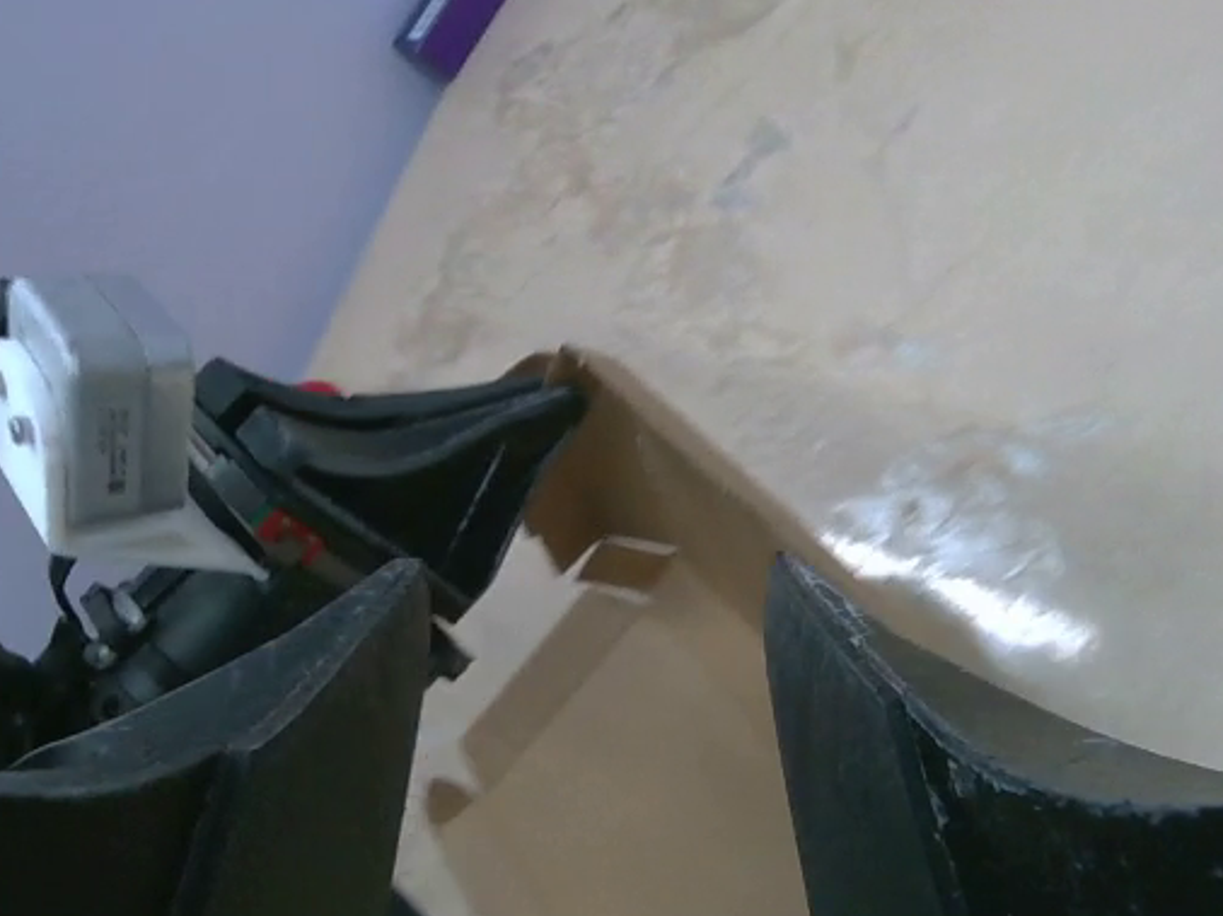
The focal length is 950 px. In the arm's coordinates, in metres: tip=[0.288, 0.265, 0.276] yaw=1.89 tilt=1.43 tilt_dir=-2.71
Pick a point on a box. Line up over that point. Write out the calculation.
Box: pixel (600, 849)
Spot straight below the gripper: (1073, 804)
Offset right in the image ≈ -0.207 m
Offset up in the image ≈ 0.002 m
Image right, in the arm's axes = (cos(yaw), sin(yaw)) = (cos(1.89), sin(1.89)) = (-0.314, 0.949)
Image up, in the arm's axes = (-sin(yaw), cos(yaw)) = (-0.949, -0.314)
Move = offset right × image right + offset up × image up = -0.207 × (-0.314, 0.949) + 0.002 × (-0.949, -0.314) = (0.063, -0.197) m
New position = tip + move = (0.288, 0.265) + (0.063, -0.197) = (0.351, 0.068) m
Distance to move = √(0.063² + (-0.197)²) = 0.207 m
Lined up before the move (within 0.02 m)? 0.207 ≥ 0.02, so no
